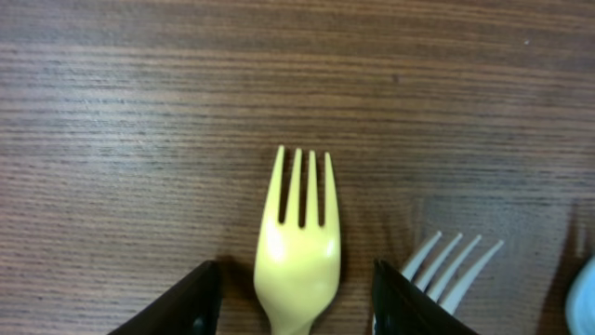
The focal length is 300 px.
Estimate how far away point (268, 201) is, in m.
0.098
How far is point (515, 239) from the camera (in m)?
0.111
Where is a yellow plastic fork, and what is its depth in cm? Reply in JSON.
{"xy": [298, 251], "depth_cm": 9.3}
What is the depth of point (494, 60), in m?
0.109
